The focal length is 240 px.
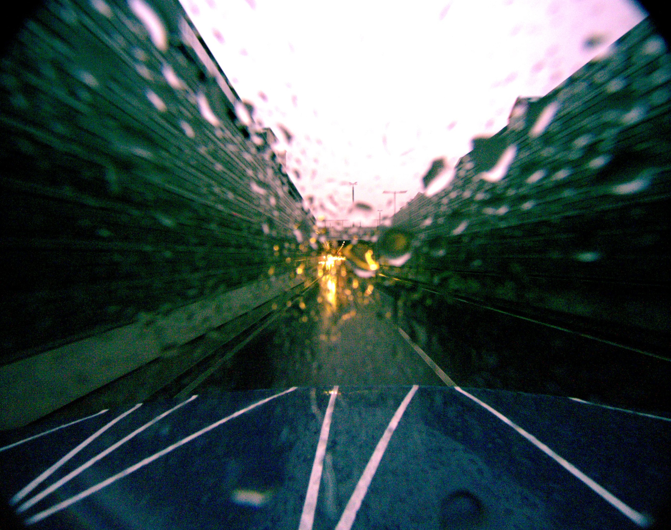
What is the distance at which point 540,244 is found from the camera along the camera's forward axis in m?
6.39

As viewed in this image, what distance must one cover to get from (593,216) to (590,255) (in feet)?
2.78

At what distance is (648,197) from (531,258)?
8.94 feet

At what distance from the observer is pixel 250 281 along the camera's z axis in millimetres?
7634

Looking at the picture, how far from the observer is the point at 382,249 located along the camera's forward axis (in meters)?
30.3

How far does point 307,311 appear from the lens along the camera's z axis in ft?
28.1

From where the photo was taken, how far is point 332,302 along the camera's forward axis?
33.5ft

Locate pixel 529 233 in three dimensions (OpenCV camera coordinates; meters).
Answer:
(5.52, -0.99, 6.76)

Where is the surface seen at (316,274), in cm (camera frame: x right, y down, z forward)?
(-248, 89, 2945)

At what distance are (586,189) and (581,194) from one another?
14 cm

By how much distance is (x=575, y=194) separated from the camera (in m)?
5.42

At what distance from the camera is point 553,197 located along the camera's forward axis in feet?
19.5

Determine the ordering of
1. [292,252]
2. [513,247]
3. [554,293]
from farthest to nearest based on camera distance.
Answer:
1. [292,252]
2. [513,247]
3. [554,293]

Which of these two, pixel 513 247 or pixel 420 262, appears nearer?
pixel 513 247

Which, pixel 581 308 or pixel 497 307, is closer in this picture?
pixel 581 308

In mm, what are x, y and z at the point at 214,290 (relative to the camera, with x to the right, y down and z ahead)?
(-2789, 515, 5363)

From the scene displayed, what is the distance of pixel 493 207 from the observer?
27.4ft

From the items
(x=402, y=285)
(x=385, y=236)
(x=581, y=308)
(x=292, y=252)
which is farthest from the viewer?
(x=385, y=236)

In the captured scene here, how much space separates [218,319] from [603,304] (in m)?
8.12

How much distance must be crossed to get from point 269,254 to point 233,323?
159 inches

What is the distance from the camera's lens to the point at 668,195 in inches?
156

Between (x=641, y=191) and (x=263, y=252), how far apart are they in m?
9.55

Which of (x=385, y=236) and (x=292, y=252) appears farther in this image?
(x=385, y=236)
